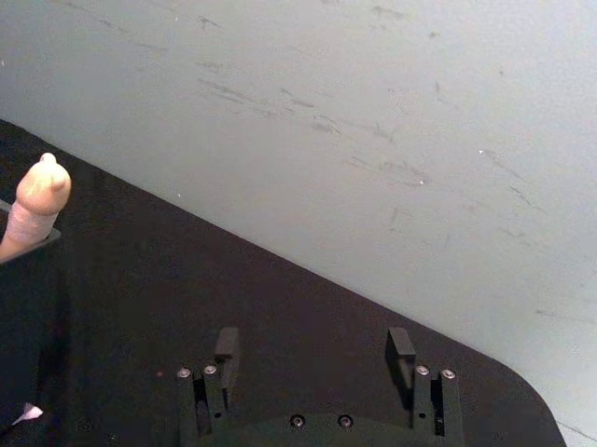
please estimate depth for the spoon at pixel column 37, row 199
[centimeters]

About 14.3 cm.

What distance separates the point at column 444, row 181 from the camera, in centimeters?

About 37.5 cm.

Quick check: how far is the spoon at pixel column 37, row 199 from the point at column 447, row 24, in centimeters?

About 34.4 cm.

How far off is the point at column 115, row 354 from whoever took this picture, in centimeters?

About 27.1 cm.

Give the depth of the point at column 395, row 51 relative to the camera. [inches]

About 13.6 in.

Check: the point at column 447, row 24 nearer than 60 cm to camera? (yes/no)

Yes.

